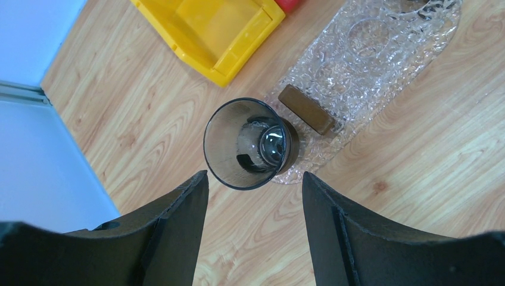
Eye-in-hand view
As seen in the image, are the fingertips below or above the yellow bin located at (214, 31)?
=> Below
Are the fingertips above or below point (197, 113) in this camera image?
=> Below
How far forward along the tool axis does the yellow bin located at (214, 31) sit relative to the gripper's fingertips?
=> About 0.284 m
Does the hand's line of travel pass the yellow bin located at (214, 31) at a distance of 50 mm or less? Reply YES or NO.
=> NO
